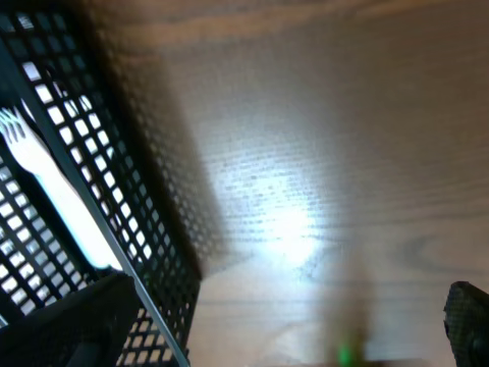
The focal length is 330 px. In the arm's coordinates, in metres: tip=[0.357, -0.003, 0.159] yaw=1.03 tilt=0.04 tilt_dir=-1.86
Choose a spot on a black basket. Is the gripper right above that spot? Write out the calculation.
Black basket: pixel (34, 49)
Spot straight below the gripper: (298, 131)
Error right in the image ≈ -0.143 m
Error up in the image ≈ 0.061 m
Image right, in the arm's axes = (cos(yaw), sin(yaw)) = (cos(1.03), sin(1.03)) = (0.515, 0.857)
Image up, in the arm's axes = (-sin(yaw), cos(yaw)) = (-0.857, 0.515)
Move = error right · image right + error up · image up = -0.143 · (0.515, 0.857) + 0.061 · (-0.857, 0.515) = (-0.126, -0.091) m
Goal = tip + move = (0.357, -0.003) + (-0.126, -0.091) = (0.231, -0.094) m
Length of the move = √((-0.126)² + (-0.091)²) = 0.155 m
Lined up (within 0.02 m)? 0.155 ≥ 0.02, so no
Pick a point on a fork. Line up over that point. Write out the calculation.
Fork: pixel (24, 144)
Spot straight below the gripper: (298, 131)
Error right in the image ≈ -0.209 m
Error up in the image ≈ -0.009 m
Image right, in the arm's axes = (cos(yaw), sin(yaw)) = (cos(1.03), sin(1.03)) = (0.515, 0.857)
Image up, in the arm's axes = (-sin(yaw), cos(yaw)) = (-0.857, 0.515)
Move = error right · image right + error up · image up = -0.209 · (0.515, 0.857) + (-0.009) · (-0.857, 0.515) = (-0.100, -0.184) m
Goal = tip + move = (0.357, -0.003) + (-0.100, -0.184) = (0.257, -0.187) m
Length of the move = √((-0.100)² + (-0.184)²) = 0.209 m
Lined up already (within 0.02 m)? 0.209 ≥ 0.02, so no
